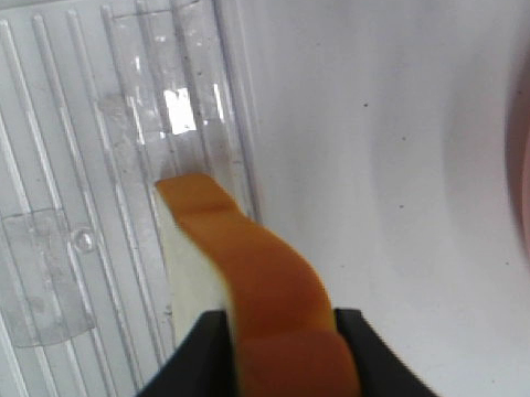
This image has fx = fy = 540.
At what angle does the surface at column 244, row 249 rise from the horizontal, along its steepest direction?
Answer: Roughly 87 degrees
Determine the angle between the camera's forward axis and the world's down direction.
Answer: Roughly 15 degrees
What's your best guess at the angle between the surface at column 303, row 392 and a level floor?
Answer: Roughly 53 degrees
